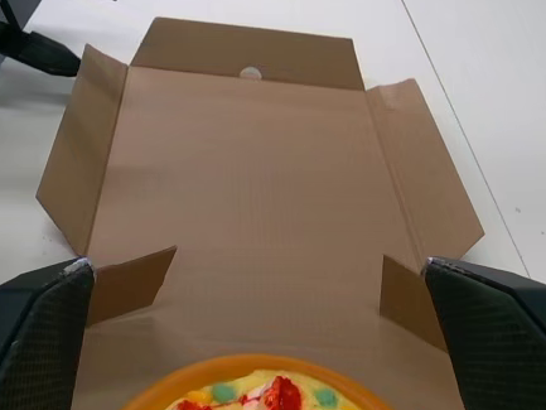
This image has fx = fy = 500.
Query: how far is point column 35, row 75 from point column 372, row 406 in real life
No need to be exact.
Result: 35 centimetres
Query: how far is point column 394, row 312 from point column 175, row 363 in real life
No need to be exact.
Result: 12 centimetres
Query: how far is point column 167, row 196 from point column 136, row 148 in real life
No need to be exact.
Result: 5 centimetres
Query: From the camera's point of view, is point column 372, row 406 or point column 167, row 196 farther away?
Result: Point column 167, row 196
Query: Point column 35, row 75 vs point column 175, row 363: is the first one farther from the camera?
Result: Yes
